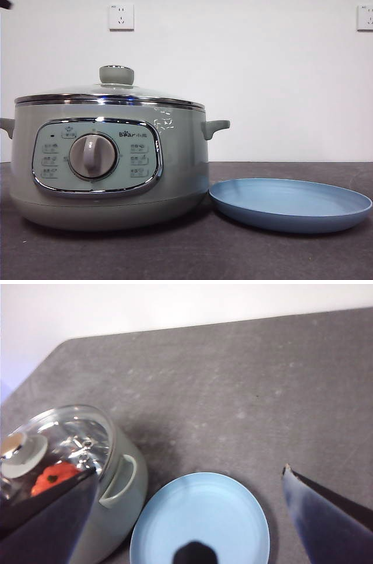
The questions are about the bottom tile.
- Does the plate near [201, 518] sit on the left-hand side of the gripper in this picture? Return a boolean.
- False
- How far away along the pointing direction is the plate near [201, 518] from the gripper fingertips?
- 8.3 inches
